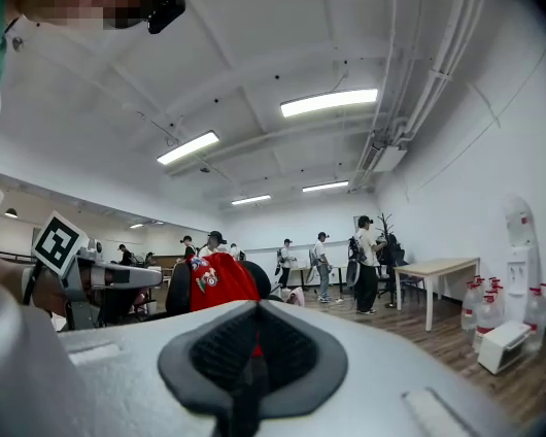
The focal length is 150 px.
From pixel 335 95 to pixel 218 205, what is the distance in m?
5.495

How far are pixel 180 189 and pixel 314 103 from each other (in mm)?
4377

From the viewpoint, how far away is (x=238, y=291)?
455 millimetres

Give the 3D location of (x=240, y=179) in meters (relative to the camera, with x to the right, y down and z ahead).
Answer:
(-1.012, -1.225, 4.752)

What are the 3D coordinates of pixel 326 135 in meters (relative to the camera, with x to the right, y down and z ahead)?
(1.103, -1.694, 2.932)

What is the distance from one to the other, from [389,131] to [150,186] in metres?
5.629

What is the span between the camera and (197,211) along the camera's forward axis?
493.8 centimetres

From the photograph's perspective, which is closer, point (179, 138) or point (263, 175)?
point (179, 138)

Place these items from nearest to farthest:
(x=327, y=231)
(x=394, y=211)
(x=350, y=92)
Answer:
(x=350, y=92)
(x=394, y=211)
(x=327, y=231)

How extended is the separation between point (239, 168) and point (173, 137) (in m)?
2.215

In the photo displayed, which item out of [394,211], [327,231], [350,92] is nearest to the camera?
[350,92]

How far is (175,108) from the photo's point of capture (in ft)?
7.161

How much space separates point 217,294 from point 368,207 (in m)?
5.907

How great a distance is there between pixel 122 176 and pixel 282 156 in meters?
3.967

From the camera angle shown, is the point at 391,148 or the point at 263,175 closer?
the point at 391,148

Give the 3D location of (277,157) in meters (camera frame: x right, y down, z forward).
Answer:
(0.131, -1.562, 3.828)

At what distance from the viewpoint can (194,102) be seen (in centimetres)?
217.2

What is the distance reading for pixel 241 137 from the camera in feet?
10.595

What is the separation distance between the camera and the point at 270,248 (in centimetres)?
567.0

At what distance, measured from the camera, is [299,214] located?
564.7cm

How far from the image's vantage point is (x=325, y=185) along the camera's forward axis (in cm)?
416.4

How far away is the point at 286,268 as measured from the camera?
4875mm

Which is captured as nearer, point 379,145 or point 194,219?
point 379,145
